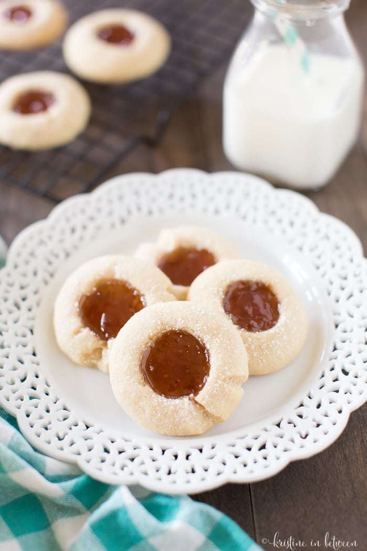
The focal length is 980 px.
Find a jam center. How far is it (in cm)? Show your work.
Pixel: (176, 364)
Endpoints: (141, 367), (209, 362)
Size in the image = sqrt((209 - 141)^2 + (367 - 362)^2) = 68 px
True size ≈ 2.7 cm
Depth = focal length * true size / size in the image = 980 * 2.7 / 68 = 38.9 cm
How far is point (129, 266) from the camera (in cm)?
43.0
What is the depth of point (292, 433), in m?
0.39
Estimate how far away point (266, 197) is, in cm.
48.8
